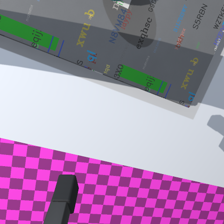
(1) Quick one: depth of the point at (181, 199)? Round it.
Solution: Maybe 0.32 m.
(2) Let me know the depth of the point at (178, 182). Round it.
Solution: 0.31 m or so.
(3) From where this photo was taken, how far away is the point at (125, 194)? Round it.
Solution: 0.31 m from the camera.
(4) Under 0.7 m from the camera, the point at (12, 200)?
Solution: yes
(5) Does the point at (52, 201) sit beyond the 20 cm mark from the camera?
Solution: no
